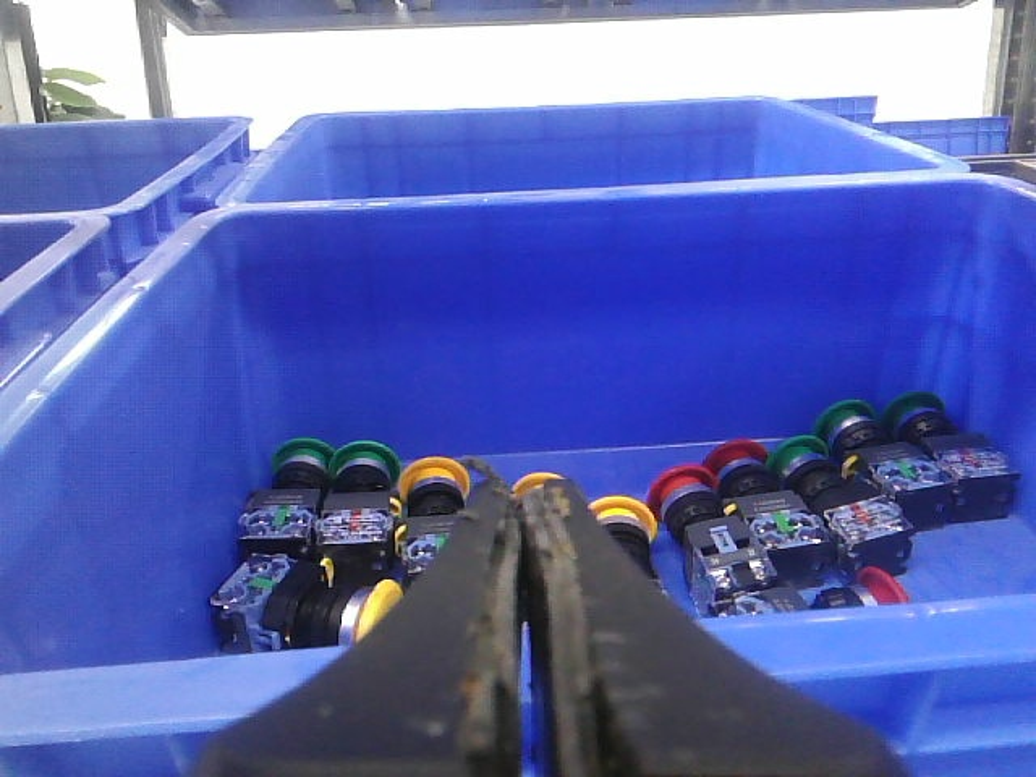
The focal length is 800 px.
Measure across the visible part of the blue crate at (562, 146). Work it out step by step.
True span: about 43.2 cm
Edge pixels: (256, 160), (875, 132)
Apparent span = sqrt((875 - 256)^2 + (160 - 132)^2) = 620 px
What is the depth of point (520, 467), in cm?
46.7
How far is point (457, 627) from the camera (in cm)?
7.5
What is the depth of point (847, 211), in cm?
43.2
